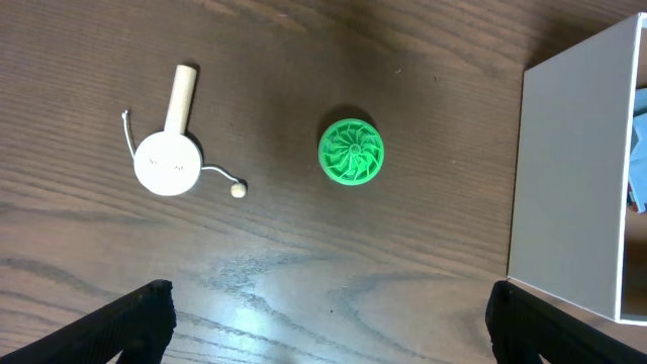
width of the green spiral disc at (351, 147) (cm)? 5.0
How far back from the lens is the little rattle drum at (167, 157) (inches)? 10.1
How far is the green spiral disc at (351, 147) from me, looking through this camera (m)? 0.251
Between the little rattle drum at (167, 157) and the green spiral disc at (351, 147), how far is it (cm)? 14.4
